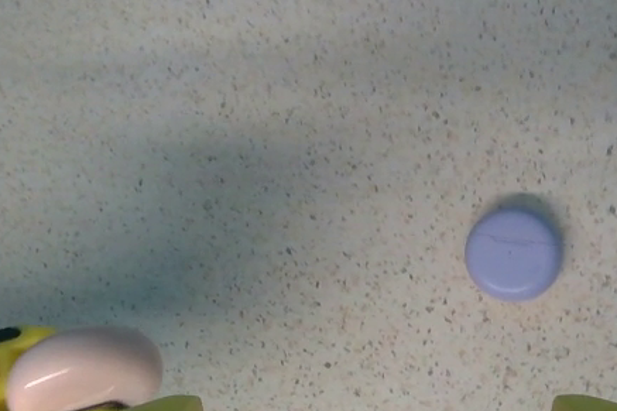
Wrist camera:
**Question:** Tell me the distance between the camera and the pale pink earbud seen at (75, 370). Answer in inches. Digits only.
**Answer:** 7.1

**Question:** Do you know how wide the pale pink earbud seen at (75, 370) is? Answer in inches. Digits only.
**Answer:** 1.0

